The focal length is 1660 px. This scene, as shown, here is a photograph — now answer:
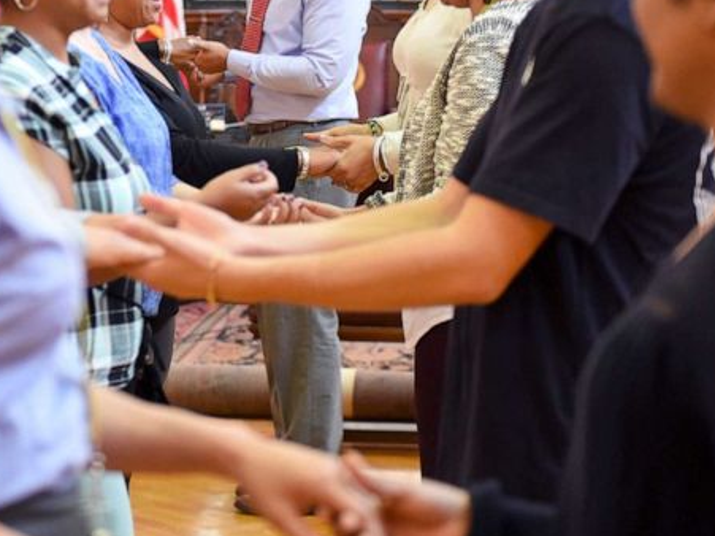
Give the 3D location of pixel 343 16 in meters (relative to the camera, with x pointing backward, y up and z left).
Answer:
(-5.43, 0.82, 0.05)

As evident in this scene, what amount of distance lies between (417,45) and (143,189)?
1.39 metres

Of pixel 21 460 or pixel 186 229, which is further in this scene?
pixel 186 229

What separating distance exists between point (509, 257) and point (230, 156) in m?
1.96

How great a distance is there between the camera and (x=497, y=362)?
208 centimetres

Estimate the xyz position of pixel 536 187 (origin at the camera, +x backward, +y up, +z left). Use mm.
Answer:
(-1952, 94, -208)

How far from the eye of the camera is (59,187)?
2.56 meters

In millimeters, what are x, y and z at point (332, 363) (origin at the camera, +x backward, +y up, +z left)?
(-4710, -269, 72)

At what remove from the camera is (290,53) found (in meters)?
5.53

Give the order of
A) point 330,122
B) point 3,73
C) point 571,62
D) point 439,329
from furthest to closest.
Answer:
point 330,122 > point 439,329 > point 3,73 > point 571,62

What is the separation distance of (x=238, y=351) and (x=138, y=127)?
12.0ft

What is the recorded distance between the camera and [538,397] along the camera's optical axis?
6.77 feet

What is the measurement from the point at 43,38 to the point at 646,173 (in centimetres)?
112

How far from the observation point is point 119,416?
1.49 meters

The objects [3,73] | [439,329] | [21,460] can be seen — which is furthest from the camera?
[439,329]

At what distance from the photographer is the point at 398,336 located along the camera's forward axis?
22.1 ft

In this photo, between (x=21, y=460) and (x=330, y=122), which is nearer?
(x=21, y=460)

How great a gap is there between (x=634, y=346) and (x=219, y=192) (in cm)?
167

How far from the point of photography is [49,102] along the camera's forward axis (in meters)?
2.58

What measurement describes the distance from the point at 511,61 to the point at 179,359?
174 inches

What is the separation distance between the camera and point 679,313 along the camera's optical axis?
4.03 ft

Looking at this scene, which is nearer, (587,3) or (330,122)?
(587,3)

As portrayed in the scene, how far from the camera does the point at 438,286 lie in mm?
1995
